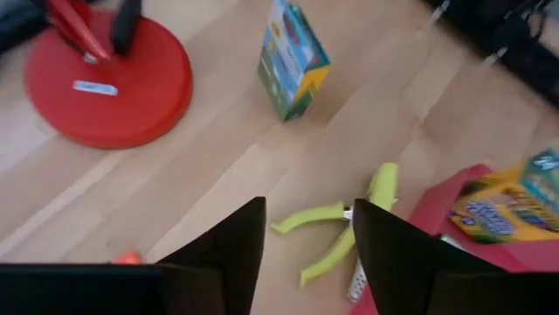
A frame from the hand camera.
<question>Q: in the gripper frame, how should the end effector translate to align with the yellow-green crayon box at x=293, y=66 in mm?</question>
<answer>0 mm left and 48 mm up to line up with the yellow-green crayon box at x=293, y=66.</answer>
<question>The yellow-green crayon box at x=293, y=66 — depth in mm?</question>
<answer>254 mm from the camera.</answer>
